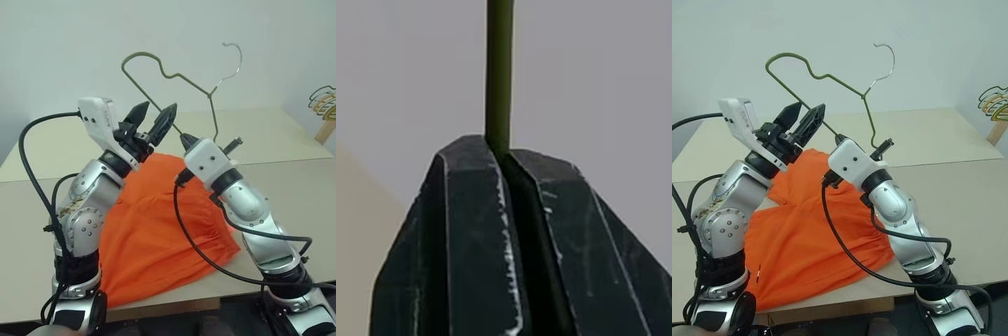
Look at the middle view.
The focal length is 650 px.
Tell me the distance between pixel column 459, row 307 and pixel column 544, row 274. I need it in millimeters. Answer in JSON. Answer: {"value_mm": 11}
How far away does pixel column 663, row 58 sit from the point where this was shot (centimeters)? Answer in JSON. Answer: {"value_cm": 59.9}
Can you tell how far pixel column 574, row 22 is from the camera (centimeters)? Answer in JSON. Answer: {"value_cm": 59.4}
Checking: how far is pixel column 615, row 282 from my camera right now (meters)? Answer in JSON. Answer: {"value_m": 0.067}
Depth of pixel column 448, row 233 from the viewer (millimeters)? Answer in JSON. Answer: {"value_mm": 69}
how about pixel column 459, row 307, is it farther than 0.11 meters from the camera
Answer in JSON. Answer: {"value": false}
